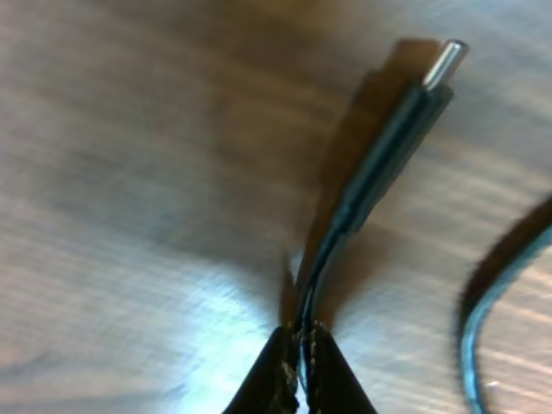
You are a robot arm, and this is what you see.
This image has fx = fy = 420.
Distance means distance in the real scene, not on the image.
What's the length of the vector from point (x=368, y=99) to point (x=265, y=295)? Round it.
They're about 5 centimetres apart.
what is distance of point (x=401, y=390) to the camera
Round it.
I'd say 10 centimetres.
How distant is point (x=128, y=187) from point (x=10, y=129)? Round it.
About 2 centimetres apart.
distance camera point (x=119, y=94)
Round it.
I'd say 7 centimetres.
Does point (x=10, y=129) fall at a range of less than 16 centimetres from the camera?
yes
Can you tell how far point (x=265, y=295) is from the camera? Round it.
About 9 centimetres from the camera.
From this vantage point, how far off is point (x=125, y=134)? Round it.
8 centimetres.
